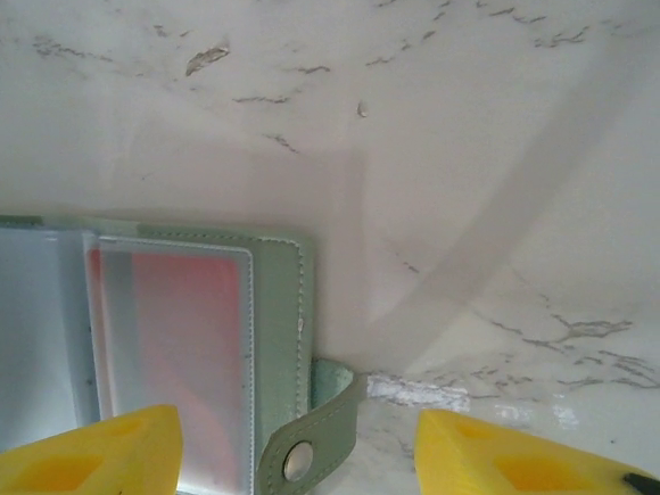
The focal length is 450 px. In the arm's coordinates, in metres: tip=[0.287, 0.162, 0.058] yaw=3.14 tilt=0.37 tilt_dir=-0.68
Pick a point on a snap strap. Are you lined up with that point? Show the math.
Snap strap: at (313, 430)
Going straight down, the gripper lands at: (344, 344)
Error right in the picture ≈ -0.002 m
Error up in the picture ≈ -0.012 m
Picture right, in the arm's axes = (cos(yaw), sin(yaw)) = (cos(3.14), sin(3.14)) = (-1.000, 0.002)
Picture up, in the arm's axes = (-sin(yaw), cos(yaw)) = (-0.002, -1.000)
Move = error right · picture right + error up · picture up = -0.002 · (-1.000, 0.002) + (-0.012) · (-0.002, -1.000) = (0.002, 0.012) m
Goal = tip + move = (0.287, 0.162) + (0.002, 0.012) = (0.289, 0.174) m
Length of the move = √(0.002² + 0.012²) = 0.012 m
Lined up (within 0.02 m)? 0.012 < 0.02, so yes
